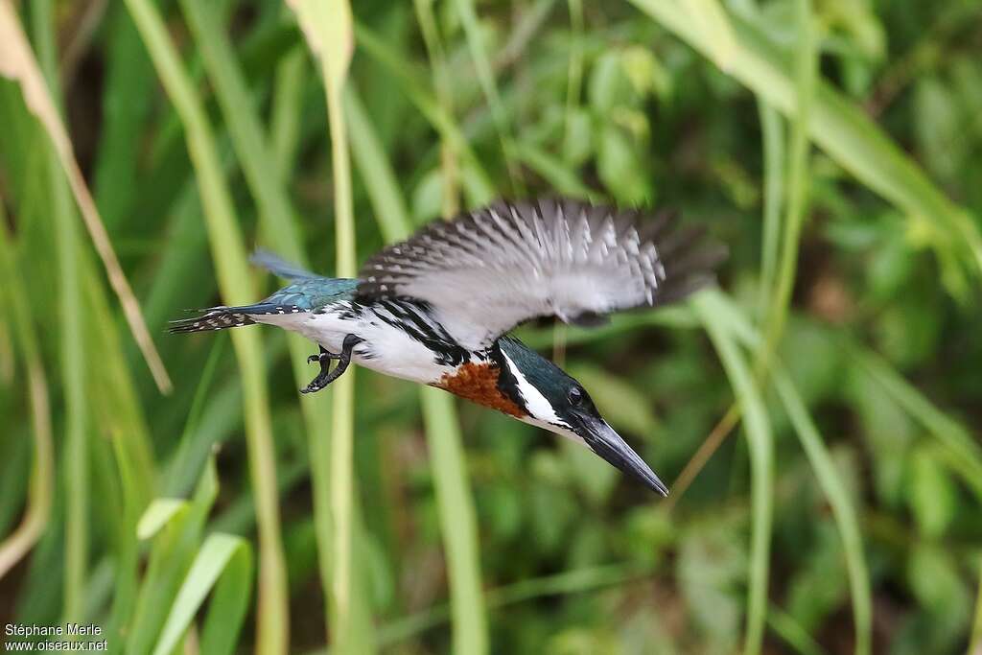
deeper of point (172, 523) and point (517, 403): point (172, 523)
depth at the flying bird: 1.08 meters
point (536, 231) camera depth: 1.09 meters
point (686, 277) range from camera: 1.15 meters
